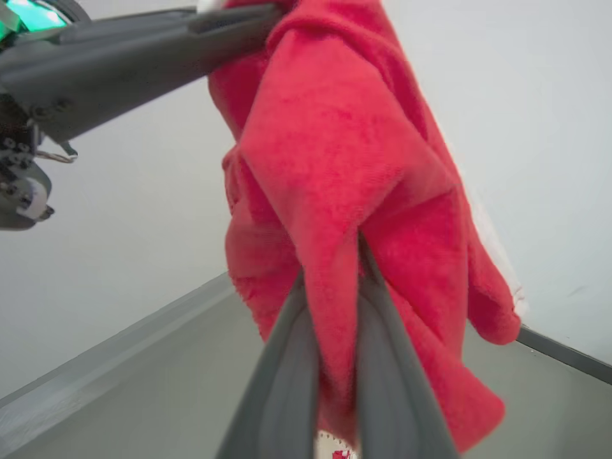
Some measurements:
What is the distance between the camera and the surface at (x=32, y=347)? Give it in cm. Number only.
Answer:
65.3
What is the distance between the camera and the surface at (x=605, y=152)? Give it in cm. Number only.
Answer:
51.9
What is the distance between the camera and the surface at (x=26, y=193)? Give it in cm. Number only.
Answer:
13.4
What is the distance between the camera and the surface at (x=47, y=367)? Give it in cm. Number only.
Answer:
68.2
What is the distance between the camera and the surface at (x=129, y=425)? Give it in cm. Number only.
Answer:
64.8
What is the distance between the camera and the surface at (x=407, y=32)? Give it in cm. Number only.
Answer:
71.1
